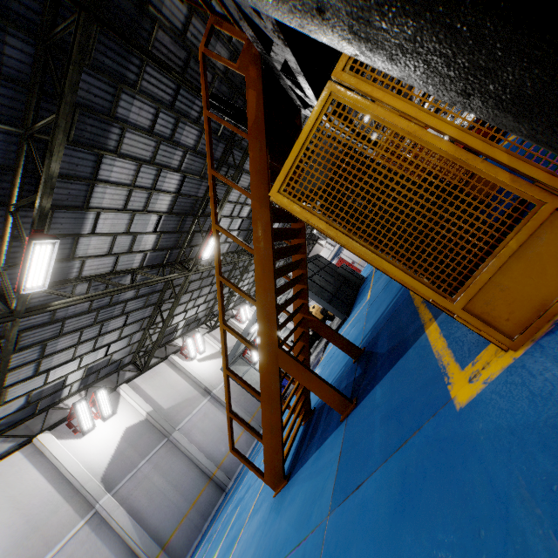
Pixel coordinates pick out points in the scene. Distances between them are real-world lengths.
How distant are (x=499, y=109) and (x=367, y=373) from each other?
16.5ft

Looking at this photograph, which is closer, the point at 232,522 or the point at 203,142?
the point at 232,522

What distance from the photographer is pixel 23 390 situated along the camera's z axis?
11.3 meters

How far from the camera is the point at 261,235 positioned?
4586 mm

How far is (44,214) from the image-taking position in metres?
6.74

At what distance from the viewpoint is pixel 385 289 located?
9.48 meters

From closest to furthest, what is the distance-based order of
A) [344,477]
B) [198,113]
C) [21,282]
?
[344,477] → [21,282] → [198,113]

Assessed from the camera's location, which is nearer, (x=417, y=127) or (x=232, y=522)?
(x=417, y=127)

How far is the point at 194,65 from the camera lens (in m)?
9.12

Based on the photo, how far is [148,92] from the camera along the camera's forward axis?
27.5 ft

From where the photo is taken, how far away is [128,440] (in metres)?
13.7

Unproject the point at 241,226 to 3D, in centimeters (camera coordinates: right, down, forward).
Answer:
(-259, -369, 1950)

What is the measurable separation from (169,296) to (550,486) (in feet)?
56.8

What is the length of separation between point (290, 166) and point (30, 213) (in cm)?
869

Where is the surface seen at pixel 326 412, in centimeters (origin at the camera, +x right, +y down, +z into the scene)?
(101, 285, 595)

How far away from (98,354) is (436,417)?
52.6 feet

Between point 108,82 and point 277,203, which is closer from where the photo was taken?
point 277,203

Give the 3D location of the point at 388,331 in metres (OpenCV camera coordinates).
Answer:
(2.20, 1.06, 5.60)

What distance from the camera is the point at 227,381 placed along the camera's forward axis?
5363mm

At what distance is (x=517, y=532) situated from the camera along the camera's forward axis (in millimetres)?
1278

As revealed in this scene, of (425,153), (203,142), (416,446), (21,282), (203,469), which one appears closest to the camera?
(416,446)

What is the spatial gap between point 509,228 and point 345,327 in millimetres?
10954

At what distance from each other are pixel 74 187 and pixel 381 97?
30.3 ft
